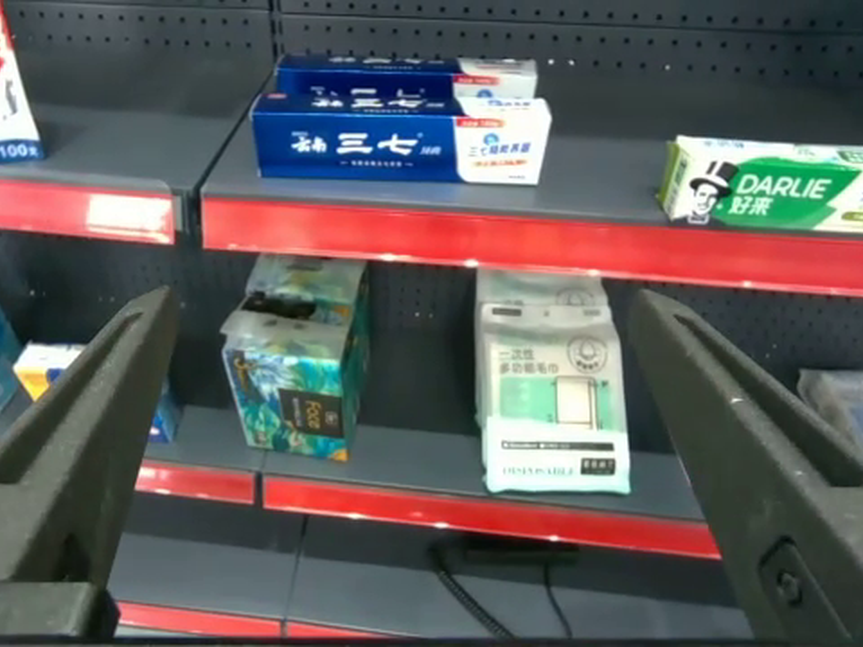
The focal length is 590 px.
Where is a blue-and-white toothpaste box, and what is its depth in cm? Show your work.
Pixel: (320, 74)
Opposite edges: (277, 74), (536, 80)
Size in the image = sqrt((536 - 277)**2 + (80 - 74)**2) = 259 px
Physical size ~ 22.6 cm
Depth = focal length * physical size / size in the image = 590 * 22.6 / 259 = 51.5 cm
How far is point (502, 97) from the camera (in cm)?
51.1
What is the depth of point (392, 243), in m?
0.458
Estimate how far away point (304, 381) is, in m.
0.646
